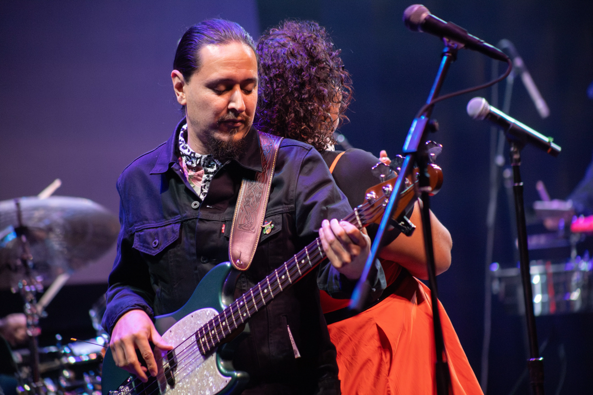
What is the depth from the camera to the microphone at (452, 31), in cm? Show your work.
Edges: (403, 11), (506, 61)
Physical size across the view ≈ 24.2 cm
Size in the image = sqrt((506 - 403)^2 + (61 - 11)^2) = 114 px
Focal length ≈ 1630 px
Distance from the camera = focal length * physical size / size in the image = 1630 * 24.2 / 114 = 346.0 cm
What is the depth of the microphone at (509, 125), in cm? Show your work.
Edges: (467, 103), (560, 150)
Physical size across the view ≈ 23.6 cm
Size in the image = sqrt((560 - 467)^2 + (150 - 103)^2) = 104 px
Distance from the camera = focal length * physical size / size in the image = 1630 * 23.6 / 104 = 369.9 cm
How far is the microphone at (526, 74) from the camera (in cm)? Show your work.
Edges: (501, 39), (543, 118)
Physical size across the view ≈ 42.3 cm
Size in the image = sqrt((543 - 501)^2 + (118 - 39)^2) = 89 px
Distance from the camera = focal length * physical size / size in the image = 1630 * 42.3 / 89 = 774.7 cm
